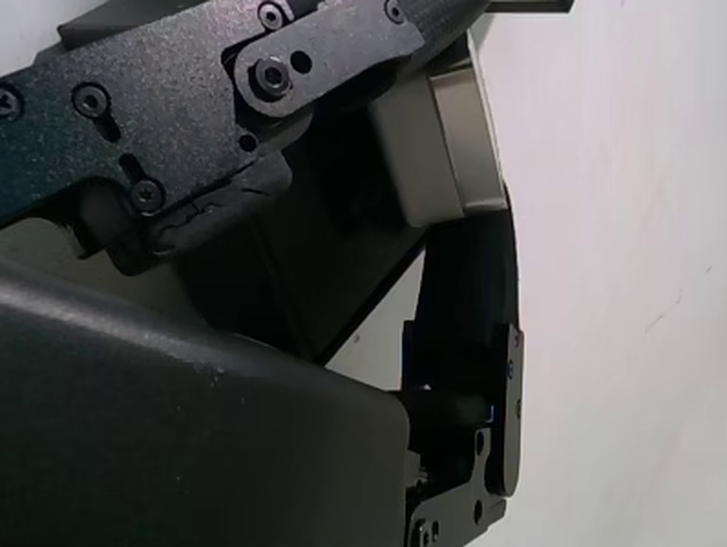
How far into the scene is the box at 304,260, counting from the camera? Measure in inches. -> 5.7 in
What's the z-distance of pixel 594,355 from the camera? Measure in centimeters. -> 40.3 cm
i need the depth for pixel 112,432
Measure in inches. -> 2.4 in
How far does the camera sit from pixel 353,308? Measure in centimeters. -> 15.6 cm
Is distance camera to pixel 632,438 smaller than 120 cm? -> Yes
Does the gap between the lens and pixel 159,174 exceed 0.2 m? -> No
